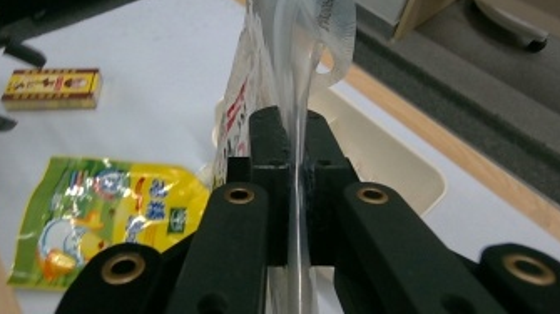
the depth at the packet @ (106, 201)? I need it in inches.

15.8

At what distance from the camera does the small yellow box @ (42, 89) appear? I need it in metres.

0.500

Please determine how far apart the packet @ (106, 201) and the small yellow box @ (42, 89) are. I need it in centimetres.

20.7

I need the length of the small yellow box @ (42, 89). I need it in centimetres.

12.6

